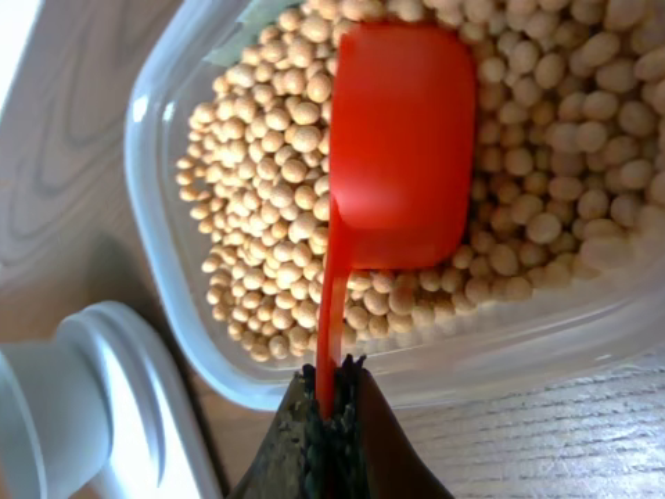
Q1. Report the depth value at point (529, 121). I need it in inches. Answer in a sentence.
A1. The distance from the camera to point (529, 121) is 3.9 inches.

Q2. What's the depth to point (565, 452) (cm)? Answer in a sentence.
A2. Point (565, 452) has a depth from the camera of 15.1 centimetres.

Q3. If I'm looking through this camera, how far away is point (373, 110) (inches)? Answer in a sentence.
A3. Relative to the camera, point (373, 110) sits at a depth of 3.9 inches.

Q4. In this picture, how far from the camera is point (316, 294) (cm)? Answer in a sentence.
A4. In camera coordinates, point (316, 294) has a depth of 13.3 centimetres.

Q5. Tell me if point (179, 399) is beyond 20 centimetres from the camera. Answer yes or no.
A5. yes

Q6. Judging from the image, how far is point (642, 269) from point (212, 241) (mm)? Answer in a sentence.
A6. Point (642, 269) and point (212, 241) are 124 millimetres apart.

